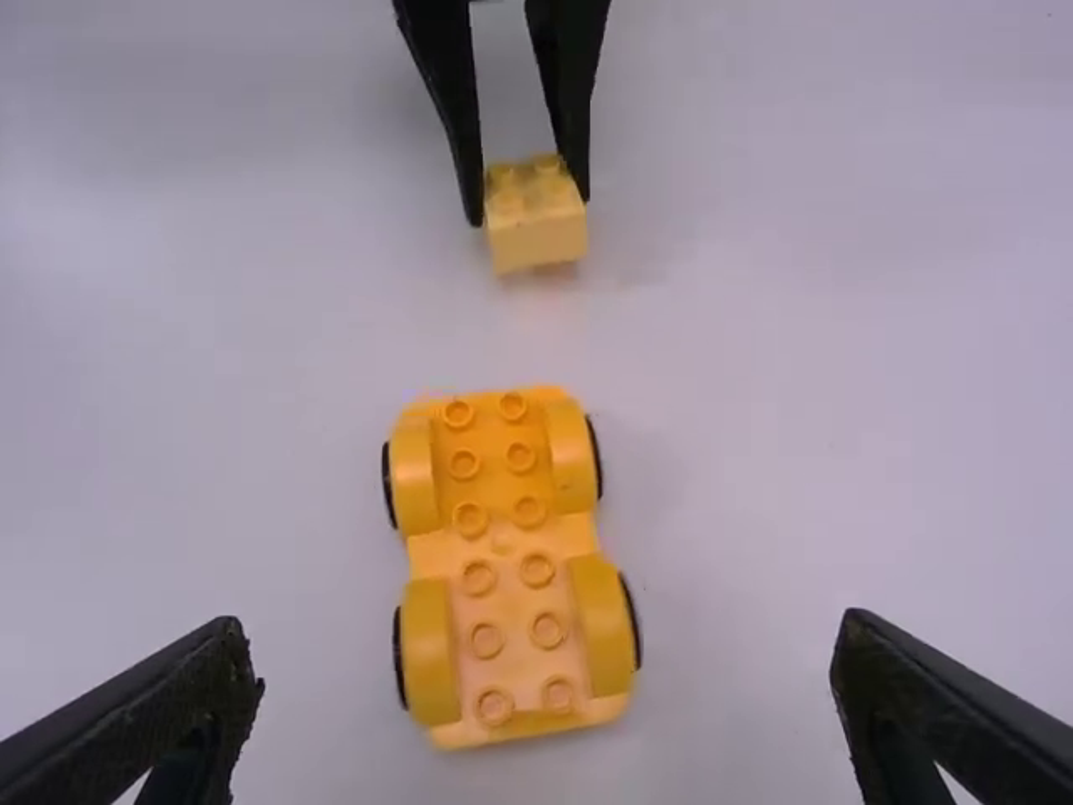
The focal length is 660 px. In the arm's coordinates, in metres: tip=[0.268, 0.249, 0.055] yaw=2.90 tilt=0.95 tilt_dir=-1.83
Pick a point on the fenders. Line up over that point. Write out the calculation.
Fenders: pixel (430, 653)
Where the gripper would land: (537, 697)
Gap right in the image ≈ -0.024 m
Gap up in the image ≈ 0.009 m
Image right, in the arm's axes = (cos(yaw), sin(yaw)) = (cos(2.90), sin(2.90)) = (-0.971, 0.239)
Image up, in the arm's axes = (-sin(yaw), cos(yaw)) = (-0.239, -0.971)
Move = gap right · image right + gap up · image up = -0.024 · (-0.971, 0.239) + 0.009 · (-0.239, -0.971) = (0.021, -0.014) m
New position = tip + move = (0.268, 0.249) + (0.021, -0.014) = (0.289, 0.235) m
Distance to move = √(0.021² + (-0.014)²) = 0.025 m
Lined up before moving (within 0.02 m)? 0.025 ≥ 0.02, so no
